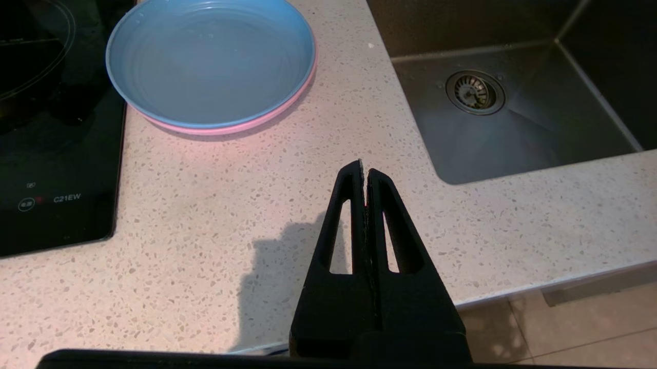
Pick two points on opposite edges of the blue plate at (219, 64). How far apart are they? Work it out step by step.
Actual size: about 18.9 cm
Opposite edges: (107, 64), (312, 64)
Size in pixels = 312 - 107 = 205 px
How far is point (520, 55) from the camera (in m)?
0.680
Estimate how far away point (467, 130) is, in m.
0.589
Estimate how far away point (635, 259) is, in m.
0.270
